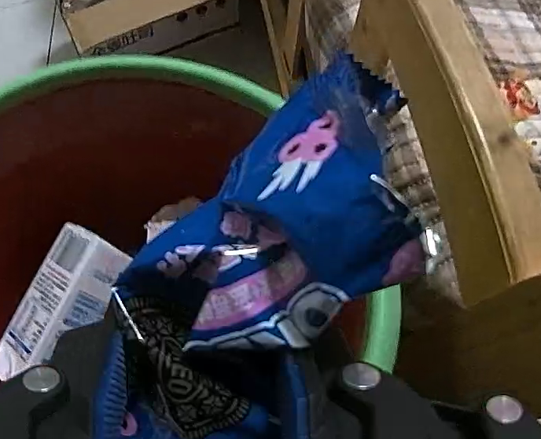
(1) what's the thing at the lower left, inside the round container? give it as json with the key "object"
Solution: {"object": "white box with dark printing on it"}
(2) Pixel (x=356, y=421) vs the white carton at (x=64, y=294), which is nearer the lens?
Solution: Pixel (x=356, y=421).
(3) Between pixel (x=12, y=23) and the blue snack wrapper at (x=284, y=254), which is at greater depth?
Solution: Pixel (x=12, y=23).
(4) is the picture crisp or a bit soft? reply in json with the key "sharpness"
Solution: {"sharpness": "a bit soft"}
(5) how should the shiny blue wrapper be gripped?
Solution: pinch it firmly but gently so the thin, crinkly wrapper doesn't slip or tear.
(6) How distant is the blue snack wrapper at (x=284, y=254) from the white carton at (x=64, y=294), in cm?
Solution: About 21.4 centimetres.
(7) the depth at pixel (x=67, y=74), in cm?
Solution: About 23.0 centimetres.
